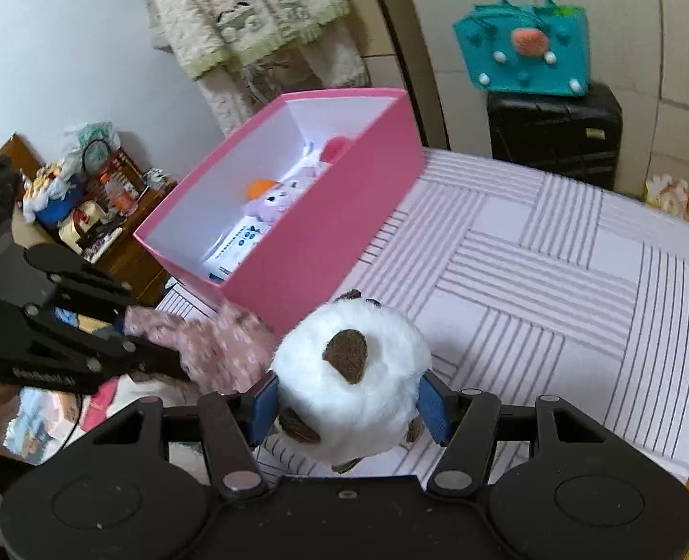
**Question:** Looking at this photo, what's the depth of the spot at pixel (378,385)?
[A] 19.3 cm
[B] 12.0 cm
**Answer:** B

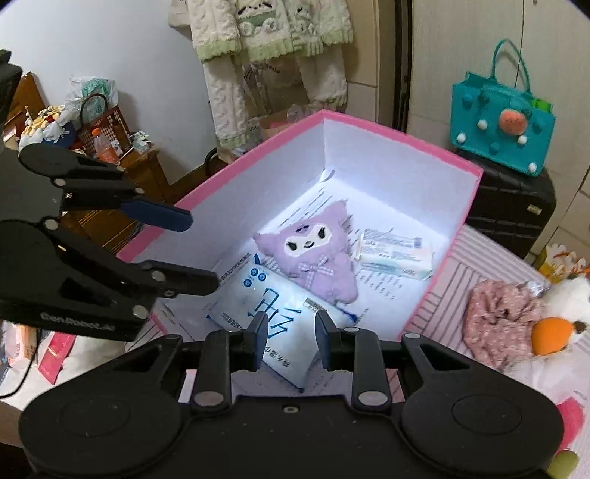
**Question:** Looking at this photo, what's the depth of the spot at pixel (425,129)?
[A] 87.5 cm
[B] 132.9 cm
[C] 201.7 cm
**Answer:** A

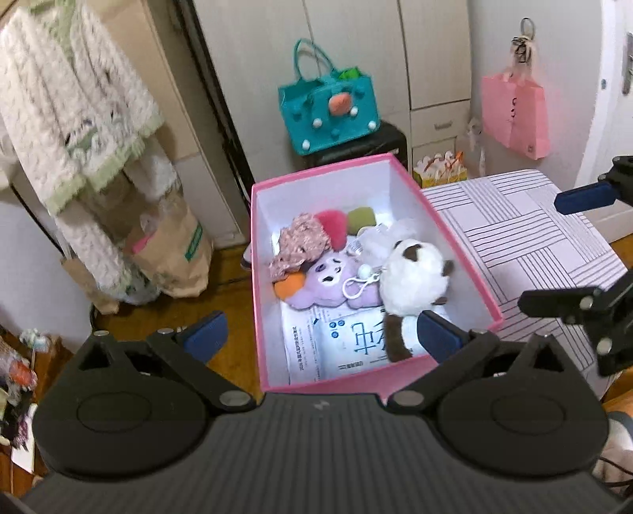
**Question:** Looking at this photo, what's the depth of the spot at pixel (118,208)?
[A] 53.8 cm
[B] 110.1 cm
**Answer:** B

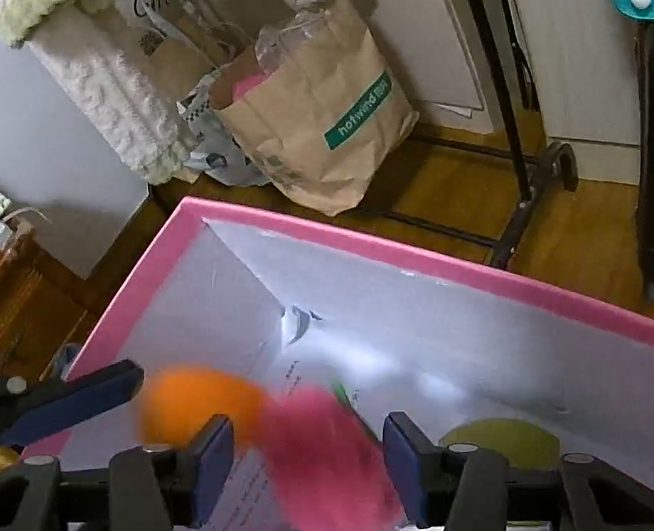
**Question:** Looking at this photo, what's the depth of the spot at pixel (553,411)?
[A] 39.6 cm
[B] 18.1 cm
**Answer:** B

